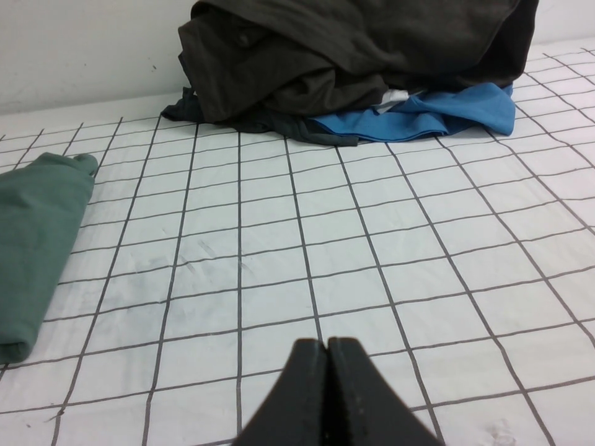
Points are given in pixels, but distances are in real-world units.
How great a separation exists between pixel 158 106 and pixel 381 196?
38.0 centimetres

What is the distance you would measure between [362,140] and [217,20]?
0.204 m

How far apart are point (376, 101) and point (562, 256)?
0.271 meters

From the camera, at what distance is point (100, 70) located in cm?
76.1

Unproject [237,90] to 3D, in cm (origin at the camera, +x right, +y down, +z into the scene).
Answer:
(-6.4, -14.3, 60.7)

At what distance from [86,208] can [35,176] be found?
0.060 meters

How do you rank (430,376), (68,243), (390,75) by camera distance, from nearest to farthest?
(430,376), (68,243), (390,75)

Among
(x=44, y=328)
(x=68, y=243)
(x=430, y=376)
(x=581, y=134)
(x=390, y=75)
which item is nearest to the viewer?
(x=430, y=376)

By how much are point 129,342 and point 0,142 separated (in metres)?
0.444

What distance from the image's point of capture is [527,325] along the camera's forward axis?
0.321 meters

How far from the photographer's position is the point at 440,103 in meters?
0.550

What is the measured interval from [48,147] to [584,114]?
22.45 inches

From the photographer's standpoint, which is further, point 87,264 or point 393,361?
point 87,264

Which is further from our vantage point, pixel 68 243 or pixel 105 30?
pixel 105 30

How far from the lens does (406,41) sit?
56.4 centimetres

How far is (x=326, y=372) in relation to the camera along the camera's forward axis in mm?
98

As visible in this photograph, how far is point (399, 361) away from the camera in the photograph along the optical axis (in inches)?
12.21

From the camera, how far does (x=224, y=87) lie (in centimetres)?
61.3

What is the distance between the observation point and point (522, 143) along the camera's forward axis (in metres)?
0.511

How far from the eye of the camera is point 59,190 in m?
0.457

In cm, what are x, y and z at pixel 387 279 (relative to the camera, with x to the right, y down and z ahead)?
(6.0, 3.7, 37.3)

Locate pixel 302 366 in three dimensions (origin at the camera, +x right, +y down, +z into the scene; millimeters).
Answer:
(1, 25, 99)

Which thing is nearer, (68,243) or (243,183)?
(68,243)
